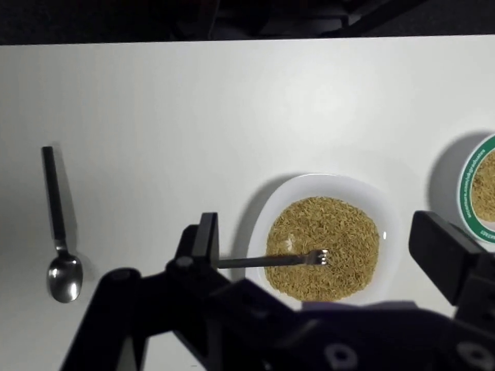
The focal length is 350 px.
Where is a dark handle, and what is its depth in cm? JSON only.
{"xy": [47, 150], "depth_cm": 41.5}
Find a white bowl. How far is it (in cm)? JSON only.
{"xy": [338, 187], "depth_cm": 46.7}
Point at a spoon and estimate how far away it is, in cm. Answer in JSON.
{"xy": [65, 268], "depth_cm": 42.7}
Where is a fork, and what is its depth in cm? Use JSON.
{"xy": [315, 258], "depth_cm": 48.4}
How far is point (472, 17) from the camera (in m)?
1.319
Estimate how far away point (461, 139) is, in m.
0.517
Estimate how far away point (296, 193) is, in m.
0.459
